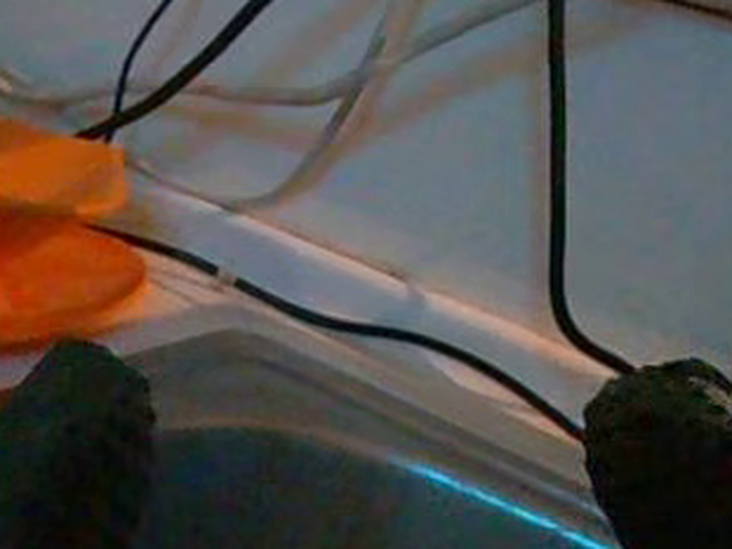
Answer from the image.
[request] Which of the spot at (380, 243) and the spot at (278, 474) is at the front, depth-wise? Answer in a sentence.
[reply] The spot at (278, 474) is nearer the lens.
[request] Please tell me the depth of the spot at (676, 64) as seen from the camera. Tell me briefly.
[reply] 16.6 in from the camera.
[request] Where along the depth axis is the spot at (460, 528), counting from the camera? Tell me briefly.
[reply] About 14.9 in.
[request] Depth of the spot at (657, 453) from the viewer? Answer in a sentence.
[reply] I'd say 3.5 in.
